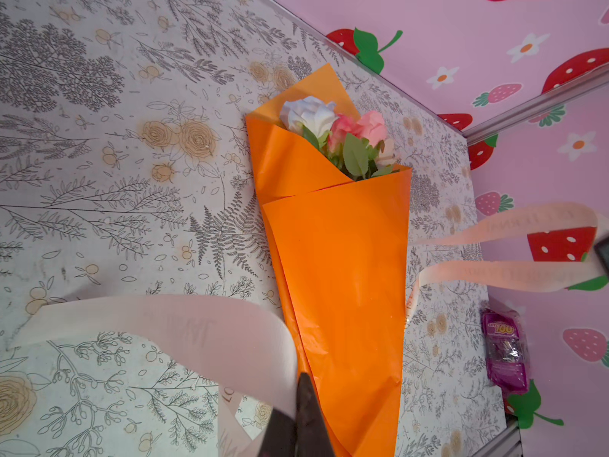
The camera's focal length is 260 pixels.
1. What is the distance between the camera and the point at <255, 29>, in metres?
0.373
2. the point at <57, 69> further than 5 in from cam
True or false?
true
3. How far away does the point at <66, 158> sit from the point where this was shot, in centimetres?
22.0
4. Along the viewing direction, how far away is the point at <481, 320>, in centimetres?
62.2
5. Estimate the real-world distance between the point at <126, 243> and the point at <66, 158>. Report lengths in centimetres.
8.4
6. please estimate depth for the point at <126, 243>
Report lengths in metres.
0.234
